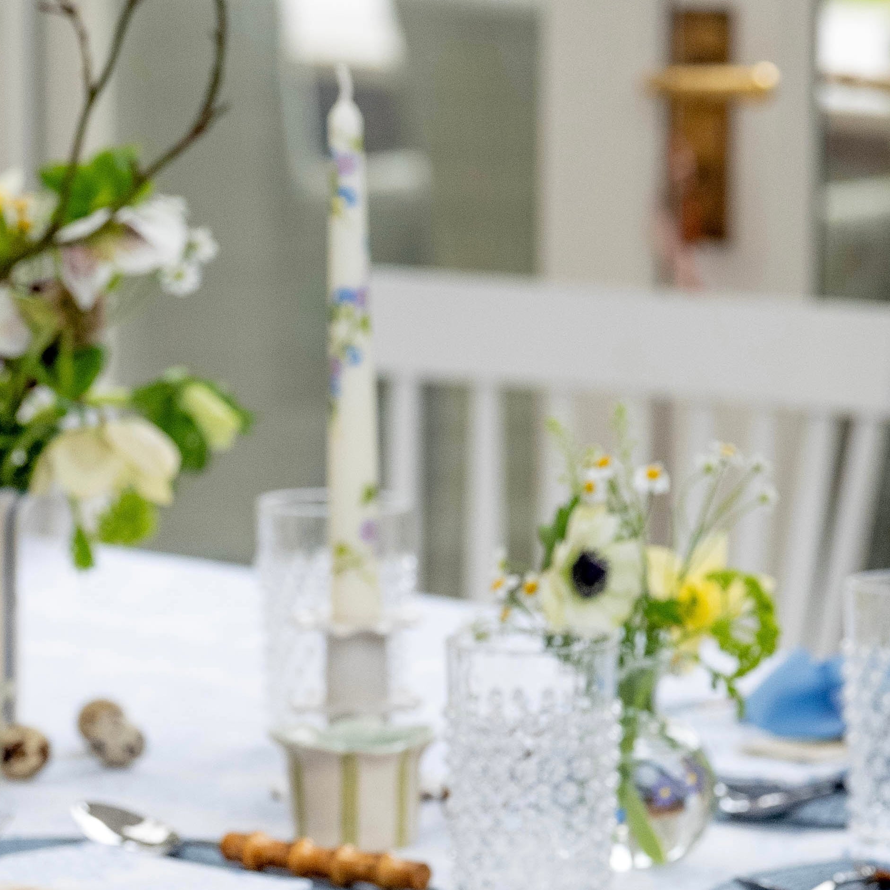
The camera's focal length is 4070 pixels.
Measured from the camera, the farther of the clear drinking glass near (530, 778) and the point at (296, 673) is the point at (296, 673).
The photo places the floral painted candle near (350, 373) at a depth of 178 centimeters.
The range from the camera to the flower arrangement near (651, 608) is 175 centimeters.
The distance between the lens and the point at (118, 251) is 190 centimeters.
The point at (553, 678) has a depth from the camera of 166 centimeters.
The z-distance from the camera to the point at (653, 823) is 177 centimeters.
